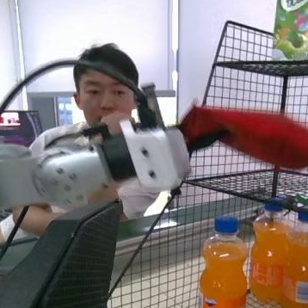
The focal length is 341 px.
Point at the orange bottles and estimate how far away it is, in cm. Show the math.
Pixel: (223, 282)
Endpoints: (200, 277), (246, 281)
Size in the image = sqrt((246 - 200)^2 + (281 - 277)^2) = 46 px
Real size: about 5.7 cm
Depth = focal length * real size / size in the image = 341 * 5.7 / 46 = 42.3 cm
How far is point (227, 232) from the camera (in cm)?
41.1
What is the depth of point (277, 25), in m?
0.462
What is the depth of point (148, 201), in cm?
107.0
